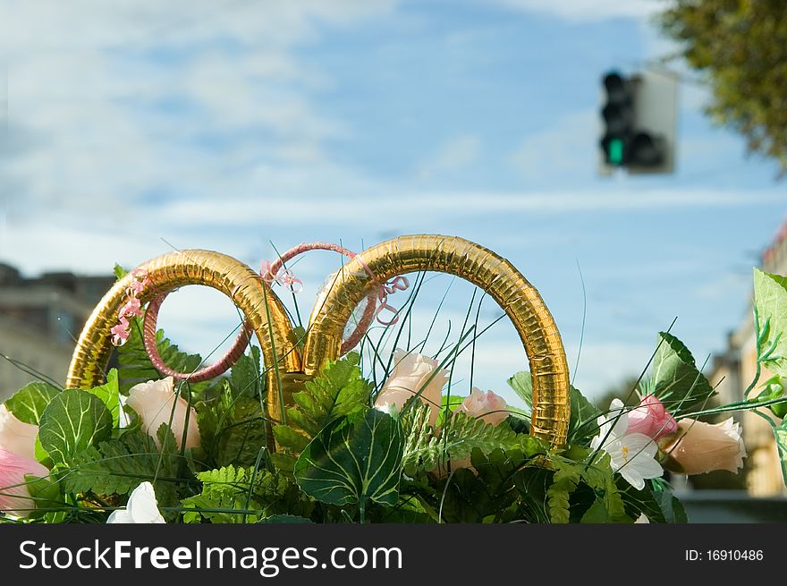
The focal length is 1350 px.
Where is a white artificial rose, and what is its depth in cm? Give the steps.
Pixel: (413, 383)
Edge pixels: (380, 390), (447, 378)
Size in the image = √((447 − 380)² + (390 − 378)²) = 68 px
Physical size ≈ 5.6 cm
Distance from the camera = focal length × physical size ÷ size in the image = 1350 × 5.6 ÷ 68 = 111.2 cm
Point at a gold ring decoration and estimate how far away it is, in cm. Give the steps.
Pixel: (338, 317)
Edge pixels: (98, 306), (556, 327)
Size in the image = √((556 − 98)² + (327 − 306)²) = 458 px
Physical size ≈ 37.4 cm
Distance from the camera = focal length × physical size ÷ size in the image = 1350 × 37.4 ÷ 458 = 110.2 cm
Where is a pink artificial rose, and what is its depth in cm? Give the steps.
Pixel: (705, 447)
Edge pixels: (663, 450), (742, 445)
Size in the image = √((742 − 663)² + (450 − 445)²) = 79 px
Physical size ≈ 7.3 cm
Distance from the camera = focal length × physical size ÷ size in the image = 1350 × 7.3 ÷ 79 = 124.7 cm
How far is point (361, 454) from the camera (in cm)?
97.8
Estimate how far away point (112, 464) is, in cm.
105.7
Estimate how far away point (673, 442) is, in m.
1.222
